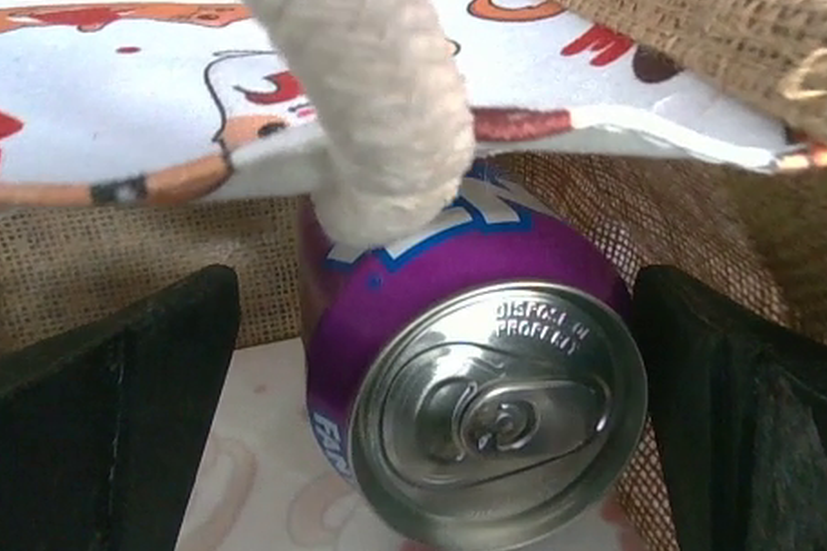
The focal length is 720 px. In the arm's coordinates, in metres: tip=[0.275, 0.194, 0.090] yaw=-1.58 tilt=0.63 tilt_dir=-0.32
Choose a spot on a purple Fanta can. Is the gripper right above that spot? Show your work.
Purple Fanta can: at (479, 381)
Going straight down, the gripper lands at: (436, 279)
Offset right in the image ≈ -0.001 m
Offset up in the image ≈ 0.000 m
Image right, in the arm's axes = (cos(yaw), sin(yaw)) = (cos(-1.58), sin(-1.58)) = (-0.009, -1.000)
Image up, in the arm's axes = (-sin(yaw), cos(yaw)) = (1.000, -0.009)
Move = offset right × image right + offset up × image up = -0.001 × (-0.009, -1.000) + 0.000 × (1.000, -0.009) = (0.000, 0.001) m
Target = tip + move = (0.275, 0.194) + (0.000, 0.001) = (0.275, 0.195) m
Length of the move = √(0.000² + 0.001²) = 0.001 m
Lined up (within 0.02 m)? 0.001 < 0.02, so yes
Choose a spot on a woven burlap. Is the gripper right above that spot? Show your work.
Woven burlap: at (818, 247)
Going straight down, the gripper lands at: (436, 279)
Offset right in the image ≈ 0.036 m
Offset up in the image ≈ 0.027 m
Image right, in the arm's axes = (cos(yaw), sin(yaw)) = (cos(-1.58), sin(-1.58)) = (-0.009, -1.000)
Image up, in the arm's axes = (-sin(yaw), cos(yaw)) = (1.000, -0.009)
Move = offset right × image right + offset up × image up = 0.036 × (-0.009, -1.000) + 0.027 × (1.000, -0.009) = (0.027, -0.036) m
Target = tip + move = (0.275, 0.194) + (0.027, -0.036) = (0.302, 0.158) m
Length of the move = √(0.027² + (-0.036)²) = 0.045 m
Lined up (within 0.02 m)? 0.045 ≥ 0.02, so no
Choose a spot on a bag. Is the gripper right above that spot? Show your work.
Bag: at (760, 160)
Going straight down, the gripper lands at: (436, 279)
Offset right in the image ≈ 0.016 m
Offset up in the image ≈ 0.043 m
Image right, in the arm's axes = (cos(yaw), sin(yaw)) = (cos(-1.58), sin(-1.58)) = (-0.009, -1.000)
Image up, in the arm's axes = (-sin(yaw), cos(yaw)) = (1.000, -0.009)
Move = offset right × image right + offset up × image up = 0.016 × (-0.009, -1.000) + 0.043 × (1.000, -0.009) = (0.043, -0.016) m
Target = tip + move = (0.275, 0.194) + (0.043, -0.016) = (0.318, 0.178) m
Length of the move = √(0.043² + (-0.016)²) = 0.046 m
Lined up (within 0.02 m)? 0.046 ≥ 0.02, so no
